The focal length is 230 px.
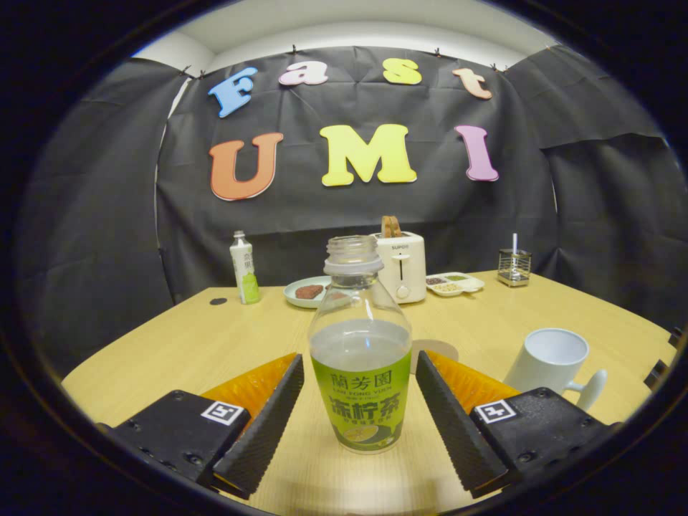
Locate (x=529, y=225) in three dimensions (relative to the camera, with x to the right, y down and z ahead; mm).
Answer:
(821, -175, 769)

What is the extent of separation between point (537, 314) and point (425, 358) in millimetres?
389

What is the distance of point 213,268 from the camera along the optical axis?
0.758 metres

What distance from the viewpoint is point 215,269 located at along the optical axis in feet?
2.488

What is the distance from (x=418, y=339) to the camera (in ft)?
1.090

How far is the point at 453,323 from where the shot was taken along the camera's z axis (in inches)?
14.48

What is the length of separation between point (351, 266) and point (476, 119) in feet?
3.704

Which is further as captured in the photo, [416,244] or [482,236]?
[482,236]

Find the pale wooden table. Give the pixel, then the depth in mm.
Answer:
[240,337], 368 mm

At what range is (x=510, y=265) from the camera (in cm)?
52.5

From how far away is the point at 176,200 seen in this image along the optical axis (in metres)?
0.681

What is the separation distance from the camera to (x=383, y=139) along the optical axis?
75.4 cm

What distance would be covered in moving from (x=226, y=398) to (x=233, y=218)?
2.578 ft

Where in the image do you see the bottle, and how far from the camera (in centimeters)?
(360, 352), 10.1 centimeters

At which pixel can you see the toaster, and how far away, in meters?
[403, 264], 0.470 meters

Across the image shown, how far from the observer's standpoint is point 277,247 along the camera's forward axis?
765mm

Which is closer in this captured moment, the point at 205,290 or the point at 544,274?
the point at 205,290

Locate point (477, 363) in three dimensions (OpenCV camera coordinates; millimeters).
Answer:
(175, 162, 238)

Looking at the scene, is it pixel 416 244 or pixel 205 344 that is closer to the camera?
pixel 205 344

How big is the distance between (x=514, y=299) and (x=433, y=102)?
3.157 feet
